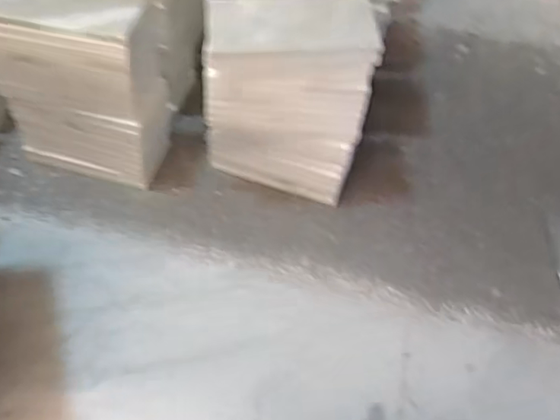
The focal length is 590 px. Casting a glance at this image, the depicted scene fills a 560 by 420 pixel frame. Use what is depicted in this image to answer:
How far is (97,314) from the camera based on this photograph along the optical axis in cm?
55.1

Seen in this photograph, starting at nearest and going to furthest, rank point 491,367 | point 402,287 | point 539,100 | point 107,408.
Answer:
point 107,408 < point 491,367 < point 402,287 < point 539,100

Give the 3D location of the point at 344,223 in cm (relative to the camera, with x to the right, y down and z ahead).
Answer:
(7.0, 1.5, 64.4)

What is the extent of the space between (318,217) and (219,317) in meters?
0.165

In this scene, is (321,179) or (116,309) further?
(321,179)

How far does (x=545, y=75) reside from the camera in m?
0.795

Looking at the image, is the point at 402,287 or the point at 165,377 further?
the point at 402,287

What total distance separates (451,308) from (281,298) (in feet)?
0.552

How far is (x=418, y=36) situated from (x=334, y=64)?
0.349 metres

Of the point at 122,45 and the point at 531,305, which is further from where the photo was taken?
the point at 531,305

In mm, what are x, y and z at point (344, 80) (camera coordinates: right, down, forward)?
(58, -117, 539)

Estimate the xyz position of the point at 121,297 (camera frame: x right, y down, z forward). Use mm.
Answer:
(-156, 86, 565)

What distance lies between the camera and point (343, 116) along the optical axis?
1.880 ft

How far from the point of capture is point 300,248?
620 millimetres

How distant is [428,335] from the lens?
56.1 centimetres

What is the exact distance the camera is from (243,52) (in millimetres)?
512

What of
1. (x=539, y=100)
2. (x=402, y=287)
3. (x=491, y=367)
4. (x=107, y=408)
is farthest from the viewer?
(x=539, y=100)

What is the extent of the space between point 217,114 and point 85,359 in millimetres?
266

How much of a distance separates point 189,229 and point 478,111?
0.390 metres

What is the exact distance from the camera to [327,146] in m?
0.604

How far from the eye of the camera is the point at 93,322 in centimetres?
54.4

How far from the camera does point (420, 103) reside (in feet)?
2.443

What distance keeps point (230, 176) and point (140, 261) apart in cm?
14.6
